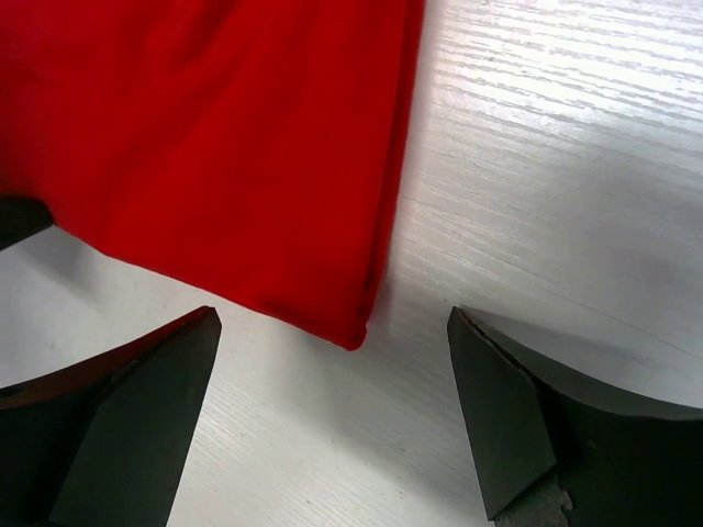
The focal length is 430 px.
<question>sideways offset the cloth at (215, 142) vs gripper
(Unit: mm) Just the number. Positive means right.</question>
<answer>-49</answer>
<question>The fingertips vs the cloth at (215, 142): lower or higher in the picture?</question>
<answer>lower</answer>
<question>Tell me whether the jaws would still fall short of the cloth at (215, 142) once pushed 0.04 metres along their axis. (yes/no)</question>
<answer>yes</answer>
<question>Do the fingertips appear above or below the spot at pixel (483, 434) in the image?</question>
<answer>above</answer>
